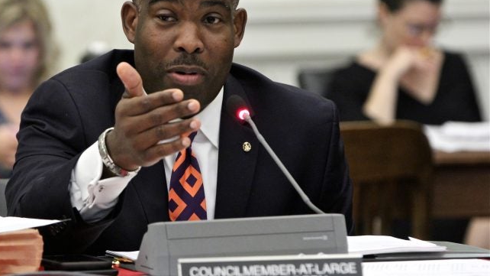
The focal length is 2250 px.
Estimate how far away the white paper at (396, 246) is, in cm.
438.3
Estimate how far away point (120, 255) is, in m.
4.359
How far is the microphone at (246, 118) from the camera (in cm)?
446.5
